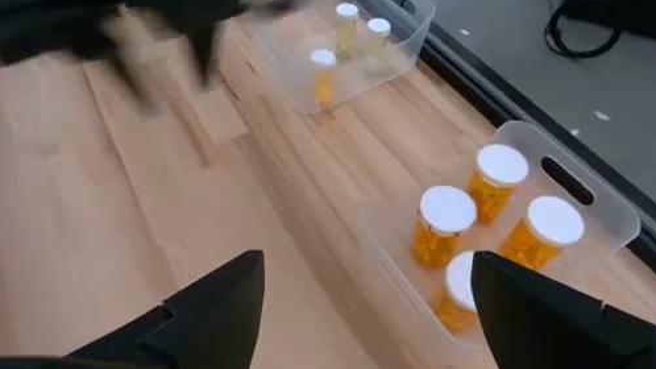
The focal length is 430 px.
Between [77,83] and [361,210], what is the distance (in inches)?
15.16

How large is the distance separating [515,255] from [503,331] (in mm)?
322

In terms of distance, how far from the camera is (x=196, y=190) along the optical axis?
17.11 inches

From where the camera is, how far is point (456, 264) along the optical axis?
1.026 feet

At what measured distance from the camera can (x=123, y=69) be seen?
253mm

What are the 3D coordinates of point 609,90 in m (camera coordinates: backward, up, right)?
(-1.900, 0.423, 1.265)

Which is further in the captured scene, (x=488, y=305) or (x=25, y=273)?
(x=25, y=273)

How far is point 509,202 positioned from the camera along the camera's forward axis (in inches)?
16.89

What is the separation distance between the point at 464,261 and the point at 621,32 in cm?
229.0

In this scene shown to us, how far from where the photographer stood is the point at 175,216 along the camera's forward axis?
41.4 centimetres

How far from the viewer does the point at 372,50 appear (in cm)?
52.2

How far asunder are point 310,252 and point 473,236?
0.520 feet

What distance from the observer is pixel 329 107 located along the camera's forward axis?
1.680 ft

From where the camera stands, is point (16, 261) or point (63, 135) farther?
point (63, 135)

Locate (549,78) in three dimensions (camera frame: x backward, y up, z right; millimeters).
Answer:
(-1943, 484, 1016)

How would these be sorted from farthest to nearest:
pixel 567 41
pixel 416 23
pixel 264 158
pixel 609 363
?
pixel 567 41 → pixel 416 23 → pixel 264 158 → pixel 609 363

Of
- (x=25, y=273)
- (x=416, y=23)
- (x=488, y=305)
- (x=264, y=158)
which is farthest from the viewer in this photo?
(x=416, y=23)

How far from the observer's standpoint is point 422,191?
0.442 metres

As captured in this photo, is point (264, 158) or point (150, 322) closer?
point (150, 322)

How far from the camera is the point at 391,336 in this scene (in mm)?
352

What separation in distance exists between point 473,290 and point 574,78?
2.204 meters

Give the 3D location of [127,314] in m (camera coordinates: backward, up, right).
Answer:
(-0.356, -0.109, -0.168)

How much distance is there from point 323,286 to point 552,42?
2.188m
